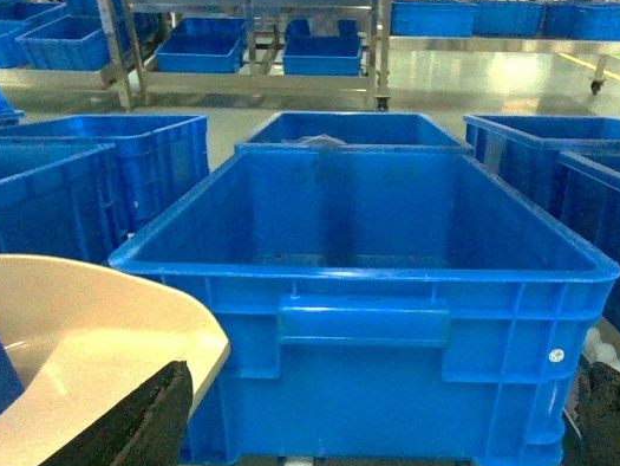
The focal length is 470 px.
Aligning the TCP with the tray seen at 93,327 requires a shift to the left.
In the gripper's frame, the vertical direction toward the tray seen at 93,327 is down.
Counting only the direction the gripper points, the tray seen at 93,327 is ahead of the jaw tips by 15.7 cm.
